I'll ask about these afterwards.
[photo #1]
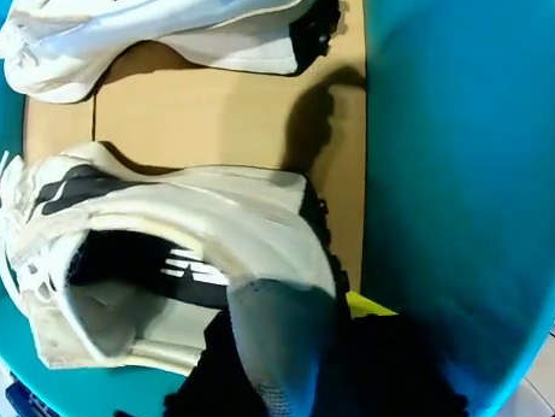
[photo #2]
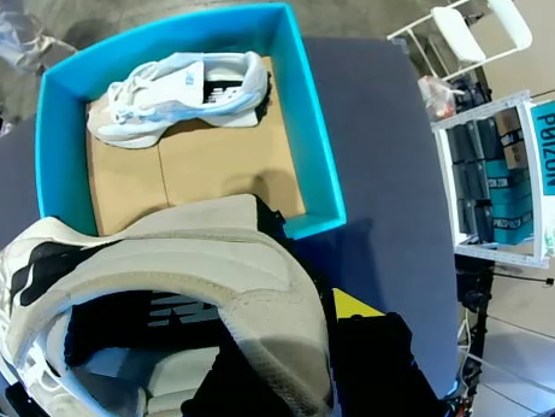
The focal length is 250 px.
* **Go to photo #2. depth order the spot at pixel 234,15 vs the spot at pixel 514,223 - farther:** The spot at pixel 514,223
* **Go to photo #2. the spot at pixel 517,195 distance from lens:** 839 millimetres
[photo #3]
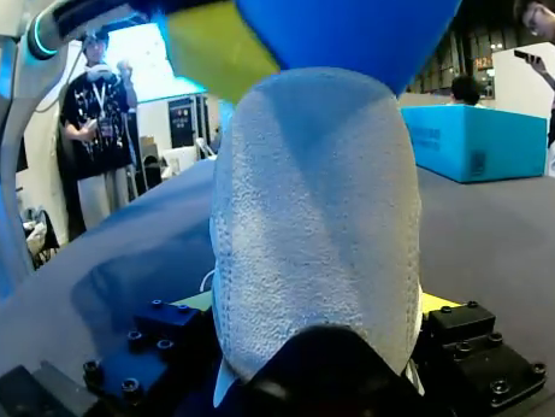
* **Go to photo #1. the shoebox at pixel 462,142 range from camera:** 54 millimetres
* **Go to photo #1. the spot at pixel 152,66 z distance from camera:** 144 millimetres
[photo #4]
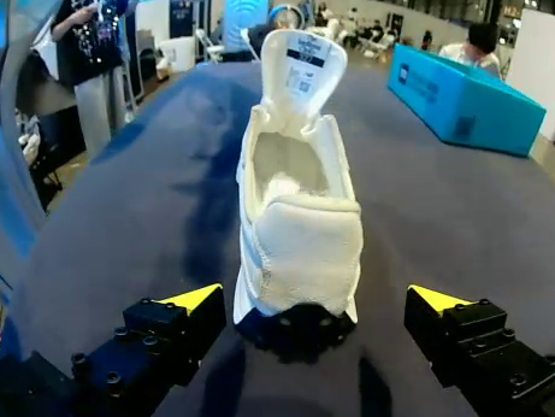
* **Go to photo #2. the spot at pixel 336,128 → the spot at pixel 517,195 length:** 1163 millimetres
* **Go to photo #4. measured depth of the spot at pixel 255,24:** 2445 millimetres
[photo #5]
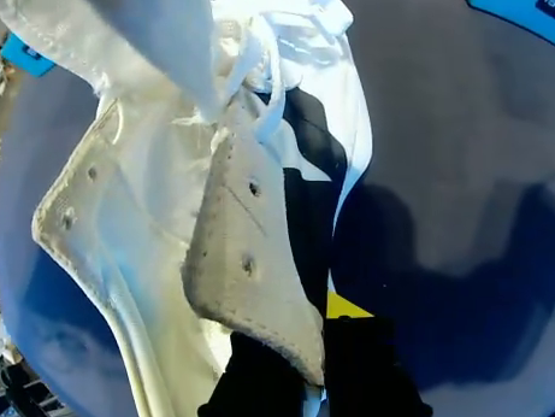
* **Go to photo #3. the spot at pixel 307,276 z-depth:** 62 millimetres
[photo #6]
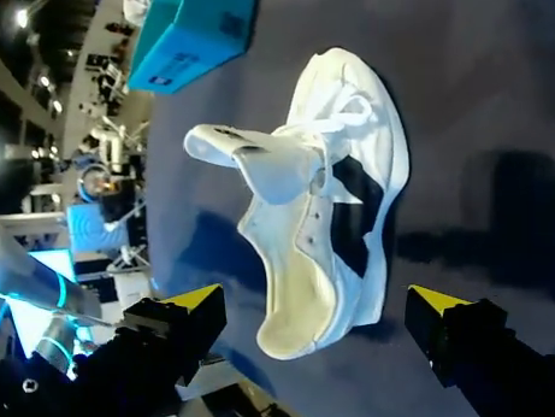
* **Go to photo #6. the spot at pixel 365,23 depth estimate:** 221 millimetres
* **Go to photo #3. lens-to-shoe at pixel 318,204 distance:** 64 millimetres
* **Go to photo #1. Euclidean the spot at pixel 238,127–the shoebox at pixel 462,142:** 126 millimetres
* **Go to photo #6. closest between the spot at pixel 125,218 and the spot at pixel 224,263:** The spot at pixel 224,263
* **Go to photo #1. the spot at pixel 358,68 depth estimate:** 135 millimetres
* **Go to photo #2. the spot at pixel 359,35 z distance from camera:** 1250 millimetres
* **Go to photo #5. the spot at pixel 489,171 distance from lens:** 143 millimetres
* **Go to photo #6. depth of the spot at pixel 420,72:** 188 millimetres
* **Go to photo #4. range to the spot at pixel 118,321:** 172 millimetres
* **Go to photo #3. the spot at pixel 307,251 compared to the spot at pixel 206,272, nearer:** The spot at pixel 307,251
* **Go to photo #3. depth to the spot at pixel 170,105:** 4451 millimetres
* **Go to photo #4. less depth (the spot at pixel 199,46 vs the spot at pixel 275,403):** The spot at pixel 275,403
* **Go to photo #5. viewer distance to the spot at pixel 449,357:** 139 millimetres
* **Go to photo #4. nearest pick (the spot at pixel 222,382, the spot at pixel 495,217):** The spot at pixel 222,382
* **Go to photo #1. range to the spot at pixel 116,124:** 156 millimetres
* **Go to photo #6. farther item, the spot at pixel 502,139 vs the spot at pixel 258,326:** The spot at pixel 258,326
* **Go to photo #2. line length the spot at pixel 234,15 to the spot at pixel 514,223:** 1396 millimetres
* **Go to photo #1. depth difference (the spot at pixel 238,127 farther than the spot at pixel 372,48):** 32 millimetres
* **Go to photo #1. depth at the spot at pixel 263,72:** 138 millimetres
